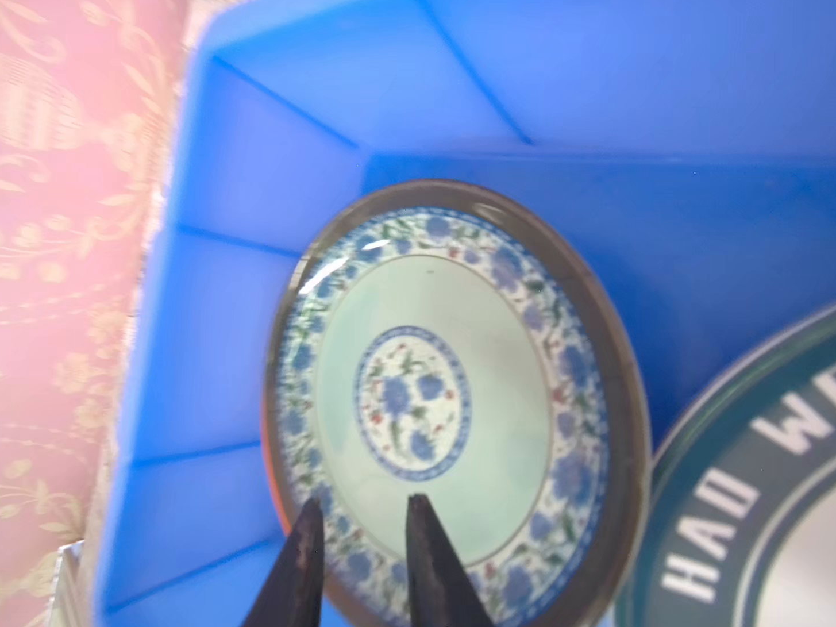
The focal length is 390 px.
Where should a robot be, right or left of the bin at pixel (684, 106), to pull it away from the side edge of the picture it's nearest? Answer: left
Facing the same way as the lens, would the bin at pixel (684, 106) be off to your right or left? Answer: right
